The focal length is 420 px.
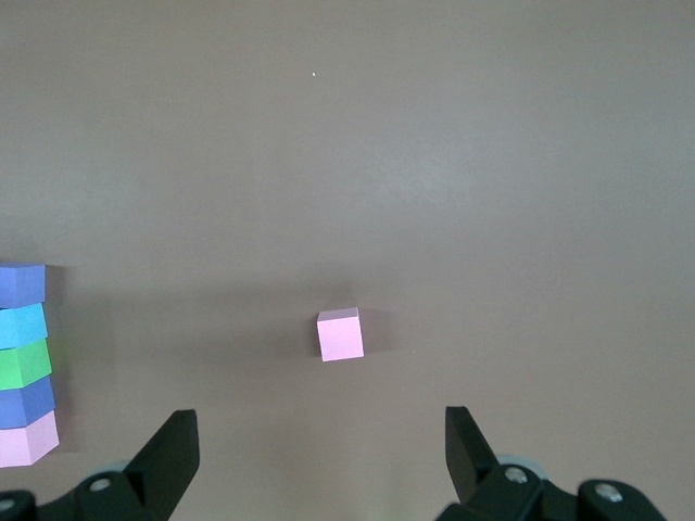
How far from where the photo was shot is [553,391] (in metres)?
0.665

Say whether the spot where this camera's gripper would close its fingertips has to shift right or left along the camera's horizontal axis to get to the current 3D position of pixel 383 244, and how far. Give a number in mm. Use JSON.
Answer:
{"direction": "right", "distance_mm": 62}

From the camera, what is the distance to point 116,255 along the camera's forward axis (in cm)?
65.7

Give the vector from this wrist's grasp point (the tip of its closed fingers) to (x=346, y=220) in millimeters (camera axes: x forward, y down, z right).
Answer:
(479, -123, 6)

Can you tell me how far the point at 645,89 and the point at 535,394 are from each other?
0.489 meters

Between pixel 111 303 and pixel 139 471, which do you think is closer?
pixel 139 471

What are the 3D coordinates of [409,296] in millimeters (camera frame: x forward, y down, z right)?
(654, 54, 93)

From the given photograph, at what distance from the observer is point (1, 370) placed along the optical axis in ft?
2.024

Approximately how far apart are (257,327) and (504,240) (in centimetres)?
40.6

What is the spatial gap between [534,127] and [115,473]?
666mm

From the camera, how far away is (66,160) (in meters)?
0.641

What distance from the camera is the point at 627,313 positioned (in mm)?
649

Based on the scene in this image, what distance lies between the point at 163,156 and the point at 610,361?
2.514ft

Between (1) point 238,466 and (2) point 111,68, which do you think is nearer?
(2) point 111,68

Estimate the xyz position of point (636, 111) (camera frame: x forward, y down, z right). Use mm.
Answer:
(617, -224, 425)

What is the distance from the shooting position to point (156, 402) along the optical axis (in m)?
0.681

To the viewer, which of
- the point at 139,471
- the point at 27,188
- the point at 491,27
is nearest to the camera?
the point at 139,471

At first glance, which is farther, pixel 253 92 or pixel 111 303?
pixel 111 303

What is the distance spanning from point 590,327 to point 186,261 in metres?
0.640

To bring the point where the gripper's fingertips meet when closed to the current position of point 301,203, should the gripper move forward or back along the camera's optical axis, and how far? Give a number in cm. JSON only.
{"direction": "forward", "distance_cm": 47.8}

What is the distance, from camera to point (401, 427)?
2.220 feet

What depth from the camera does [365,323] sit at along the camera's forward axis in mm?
660

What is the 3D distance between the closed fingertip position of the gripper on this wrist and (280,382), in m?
0.536

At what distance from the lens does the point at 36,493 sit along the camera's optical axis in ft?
2.306

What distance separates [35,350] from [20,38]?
47.1 centimetres

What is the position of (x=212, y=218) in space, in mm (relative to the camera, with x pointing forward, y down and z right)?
(647, -67, -213)

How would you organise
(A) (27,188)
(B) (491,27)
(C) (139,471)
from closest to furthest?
(C) (139,471)
(B) (491,27)
(A) (27,188)
